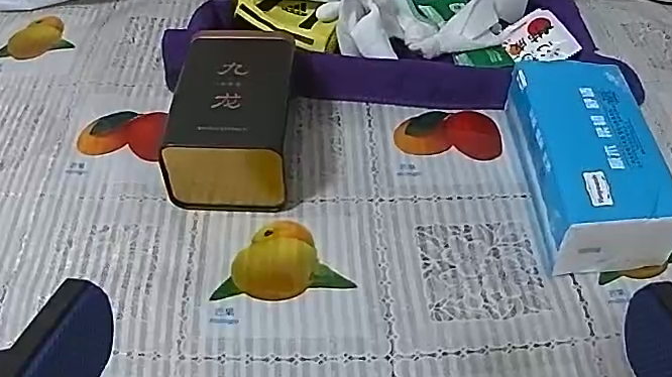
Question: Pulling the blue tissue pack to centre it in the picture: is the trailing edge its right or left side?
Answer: right

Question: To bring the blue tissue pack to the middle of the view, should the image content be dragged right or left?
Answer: left

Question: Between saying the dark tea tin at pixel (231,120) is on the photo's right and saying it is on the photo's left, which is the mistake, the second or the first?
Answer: the first

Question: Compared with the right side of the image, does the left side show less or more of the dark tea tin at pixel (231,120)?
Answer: more

